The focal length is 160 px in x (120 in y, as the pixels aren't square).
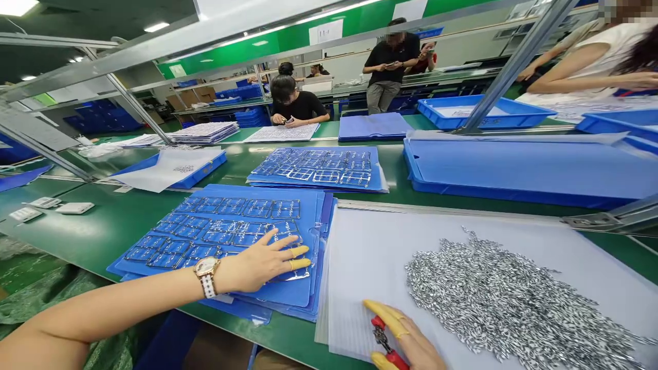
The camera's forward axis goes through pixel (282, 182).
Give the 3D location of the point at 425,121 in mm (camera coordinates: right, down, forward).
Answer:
(971, -547, 1087)

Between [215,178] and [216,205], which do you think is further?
[215,178]

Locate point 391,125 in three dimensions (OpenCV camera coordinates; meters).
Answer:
(0.619, -0.434, 0.910)

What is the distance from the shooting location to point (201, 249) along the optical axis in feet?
1.323

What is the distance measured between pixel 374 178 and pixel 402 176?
25.9cm

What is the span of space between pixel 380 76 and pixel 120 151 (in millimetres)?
3102

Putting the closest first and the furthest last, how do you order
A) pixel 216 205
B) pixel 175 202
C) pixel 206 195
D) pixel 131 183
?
1. pixel 216 205
2. pixel 206 195
3. pixel 131 183
4. pixel 175 202

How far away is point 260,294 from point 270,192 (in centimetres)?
35.0

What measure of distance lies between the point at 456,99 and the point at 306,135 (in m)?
1.093

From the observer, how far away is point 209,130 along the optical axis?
4.362 feet

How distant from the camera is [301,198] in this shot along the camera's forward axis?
0.509 meters

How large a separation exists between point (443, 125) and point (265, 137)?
3.374 ft

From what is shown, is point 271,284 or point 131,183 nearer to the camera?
point 271,284

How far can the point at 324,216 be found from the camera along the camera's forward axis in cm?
45.4

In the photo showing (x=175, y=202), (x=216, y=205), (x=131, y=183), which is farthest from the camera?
(x=175, y=202)

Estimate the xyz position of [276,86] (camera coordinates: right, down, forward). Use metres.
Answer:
(-0.043, -0.789, 0.991)

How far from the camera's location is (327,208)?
477 mm

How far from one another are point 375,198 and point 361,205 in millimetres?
85

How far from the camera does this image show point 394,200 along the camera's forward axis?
1.800 feet

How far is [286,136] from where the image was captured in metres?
1.105

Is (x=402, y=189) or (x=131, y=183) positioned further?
(x=131, y=183)

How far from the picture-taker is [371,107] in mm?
2168

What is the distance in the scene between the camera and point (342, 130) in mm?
1006
